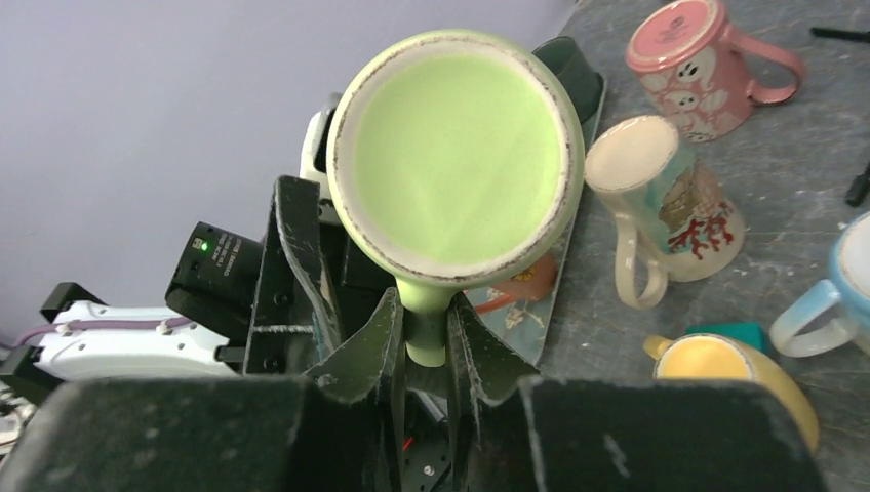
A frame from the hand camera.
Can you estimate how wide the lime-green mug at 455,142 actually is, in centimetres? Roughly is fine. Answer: approx. 6 centimetres
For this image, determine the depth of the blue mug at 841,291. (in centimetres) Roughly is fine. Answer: approx. 26 centimetres
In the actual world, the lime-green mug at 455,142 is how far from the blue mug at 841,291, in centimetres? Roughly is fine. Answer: approx. 28 centimetres
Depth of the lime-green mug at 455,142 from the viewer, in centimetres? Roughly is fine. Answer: approx. 10 centimetres
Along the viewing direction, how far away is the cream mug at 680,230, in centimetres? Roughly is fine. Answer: approx. 35 centimetres
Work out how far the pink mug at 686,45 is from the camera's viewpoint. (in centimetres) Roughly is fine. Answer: approx. 38 centimetres
